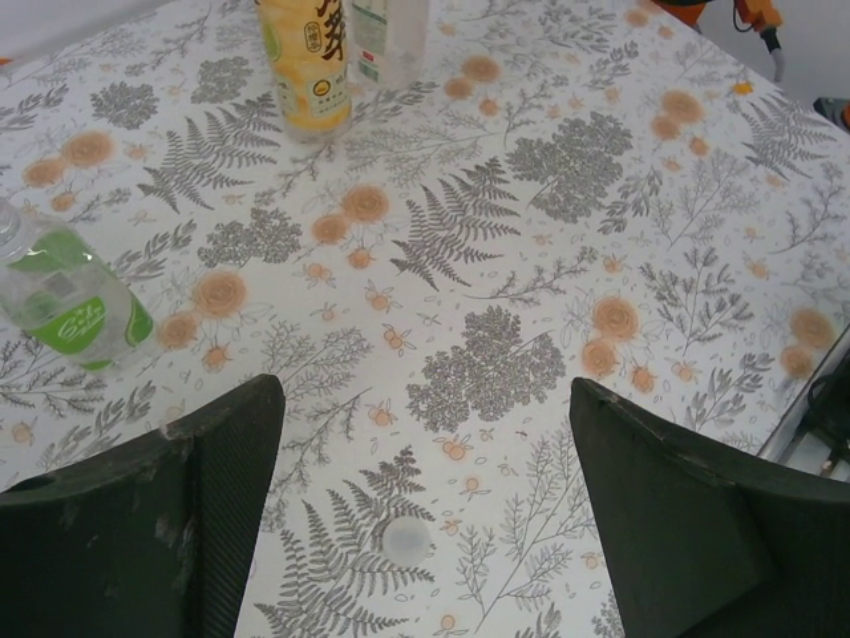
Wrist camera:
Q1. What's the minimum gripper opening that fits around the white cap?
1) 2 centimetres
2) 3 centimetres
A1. 2

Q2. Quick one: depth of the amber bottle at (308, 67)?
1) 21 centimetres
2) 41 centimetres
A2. 2

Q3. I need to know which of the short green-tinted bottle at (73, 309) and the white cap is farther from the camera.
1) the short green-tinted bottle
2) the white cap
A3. 2

